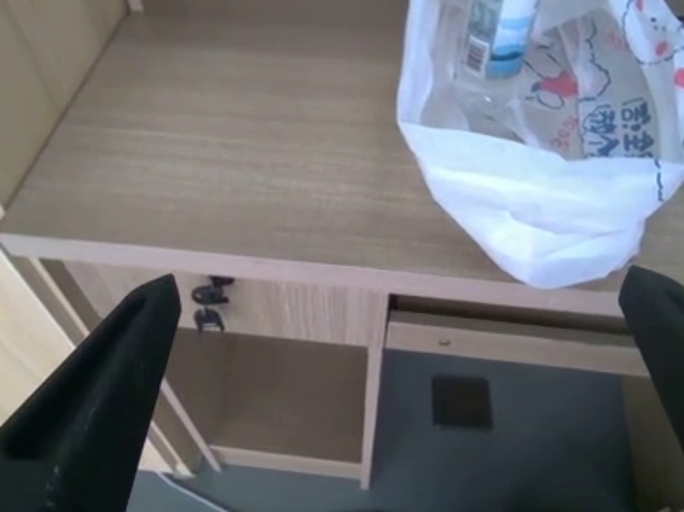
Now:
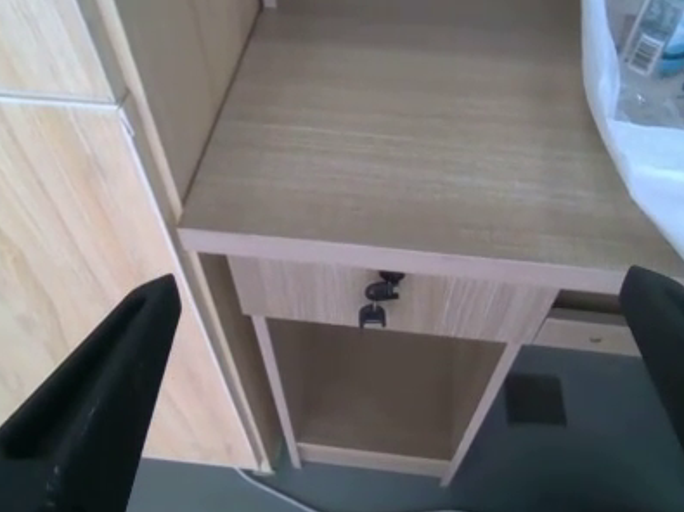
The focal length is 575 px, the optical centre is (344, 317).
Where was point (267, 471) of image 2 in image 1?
[186, 474]
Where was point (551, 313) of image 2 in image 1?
[391, 317]
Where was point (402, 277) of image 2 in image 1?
[231, 281]
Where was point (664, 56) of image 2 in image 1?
[492, 57]
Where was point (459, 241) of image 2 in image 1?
[273, 244]
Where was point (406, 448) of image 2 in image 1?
[318, 452]
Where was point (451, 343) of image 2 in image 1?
hidden
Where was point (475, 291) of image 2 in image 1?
[308, 294]
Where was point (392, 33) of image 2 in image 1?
[254, 36]
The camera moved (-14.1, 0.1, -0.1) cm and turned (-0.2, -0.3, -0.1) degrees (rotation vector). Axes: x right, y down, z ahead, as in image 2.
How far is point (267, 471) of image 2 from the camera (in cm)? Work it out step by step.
Same point in image 1: (186, 474)
Lens distortion: small
Without the rotation = (186, 474) rotated by (0.2, 0.3, 0.1) degrees = (189, 471)
Parallax in x = 189 − 267 = -78 px
Pixels from centre = 189 − 344 = -155 px
Depth = (focal length × move right − pixels from centre × move ahead) ÷ parallax = (575 × (-14.1) − (-155) × (-0.1)) ÷ (-78) = (-8107.5 − 15.5) ÷ (-78) = -8123 ÷ (-78) = 104.1 cm
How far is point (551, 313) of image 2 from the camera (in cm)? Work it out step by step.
Same point in image 1: (391, 317)
Lens distortion: small
Without the rotation = (391, 317) rotated by (0.2, 0.3, 0.1) degrees = (394, 315)
Parallax in x = 394 − 551 = -157 px
Pixels from centre = 394 − 344 = 50 px
Depth = (focal length × move right − pixels from centre × move ahead) ÷ parallax = (575 × (-14.1) − 50 × (-0.1)) ÷ (-157) = (-8107.5 − (-5)) ÷ (-157) = -8102.5 ÷ (-157) = 51.6 cm
